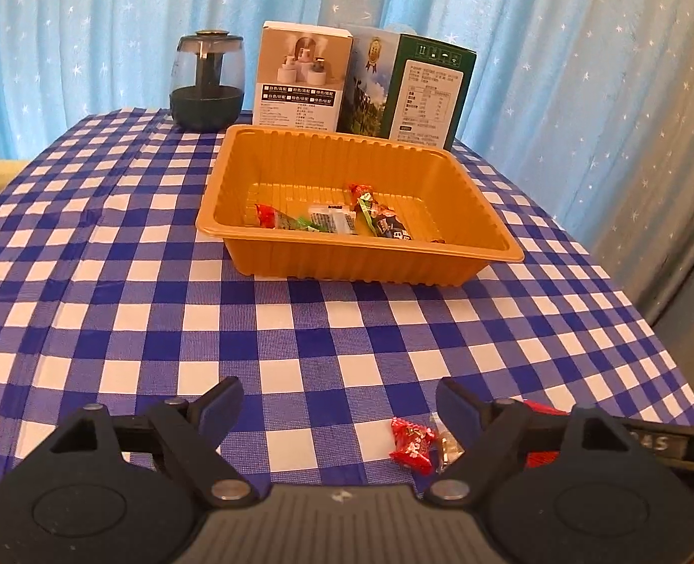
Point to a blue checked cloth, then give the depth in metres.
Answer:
(100, 275), 0.278 metres

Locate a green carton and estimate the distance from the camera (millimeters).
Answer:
(414, 97), 480 millimeters

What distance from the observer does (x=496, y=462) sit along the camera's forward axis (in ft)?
0.216

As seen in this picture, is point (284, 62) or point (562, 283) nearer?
point (562, 283)

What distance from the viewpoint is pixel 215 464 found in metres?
0.065

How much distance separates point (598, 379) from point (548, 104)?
0.762 meters

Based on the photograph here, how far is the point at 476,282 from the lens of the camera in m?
0.374

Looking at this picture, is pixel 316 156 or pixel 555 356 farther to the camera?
pixel 316 156

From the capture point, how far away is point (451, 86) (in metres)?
0.479

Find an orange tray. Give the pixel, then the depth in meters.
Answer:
[351,265], 0.313 meters

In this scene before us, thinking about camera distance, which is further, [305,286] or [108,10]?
[108,10]

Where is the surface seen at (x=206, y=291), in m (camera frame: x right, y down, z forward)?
(-0.115, 0.007, 0.294)

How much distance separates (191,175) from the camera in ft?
1.417

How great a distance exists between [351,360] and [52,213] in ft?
1.201

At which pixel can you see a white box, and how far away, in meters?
(303, 82), 0.510 meters

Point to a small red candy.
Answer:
(414, 446)

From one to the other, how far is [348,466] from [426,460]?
0.155 ft

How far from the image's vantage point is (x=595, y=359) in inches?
12.53

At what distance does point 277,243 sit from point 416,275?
13.1cm

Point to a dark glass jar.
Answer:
[208,82]

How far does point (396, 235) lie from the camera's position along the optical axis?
36.7cm

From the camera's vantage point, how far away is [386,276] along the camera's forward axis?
33.3 centimetres

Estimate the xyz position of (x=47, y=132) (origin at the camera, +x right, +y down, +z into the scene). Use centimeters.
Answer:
(-92.9, -47.5, 82.0)
